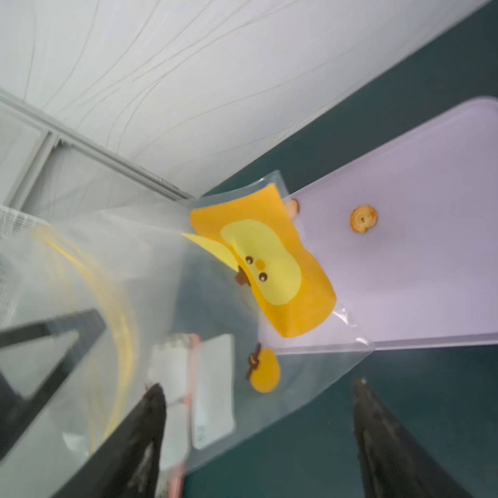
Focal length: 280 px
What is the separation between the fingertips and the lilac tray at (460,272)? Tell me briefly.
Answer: Something like 29.8 centimetres.
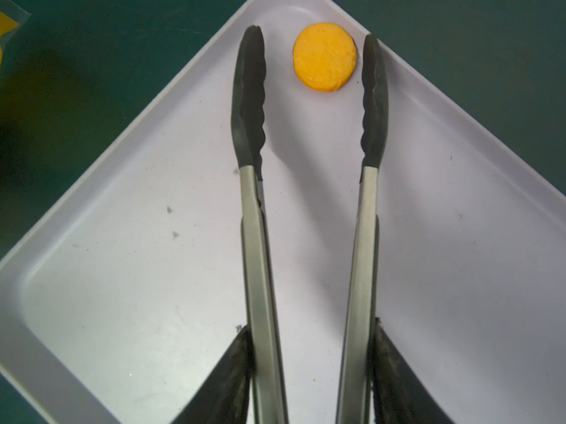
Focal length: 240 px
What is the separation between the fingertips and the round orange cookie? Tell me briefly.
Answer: Something like 15.9 centimetres.
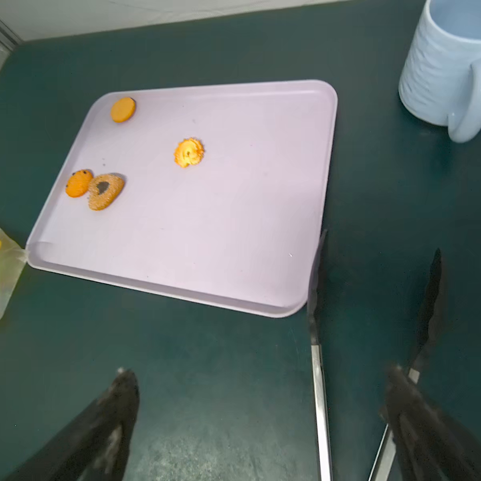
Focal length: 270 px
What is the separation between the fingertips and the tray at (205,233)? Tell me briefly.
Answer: Something like 22.8 centimetres.
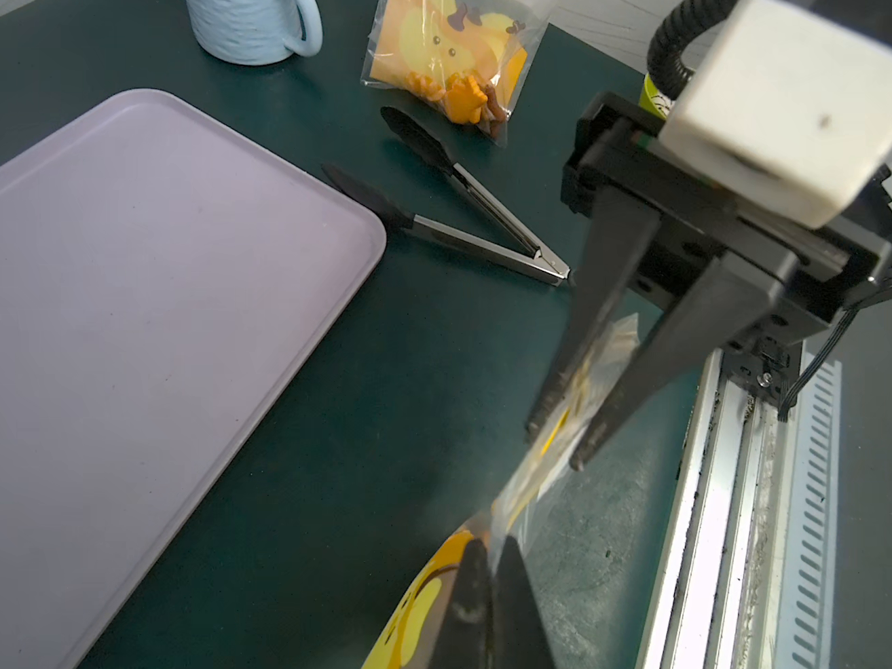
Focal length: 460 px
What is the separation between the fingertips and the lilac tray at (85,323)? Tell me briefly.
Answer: Something like 35.7 centimetres.
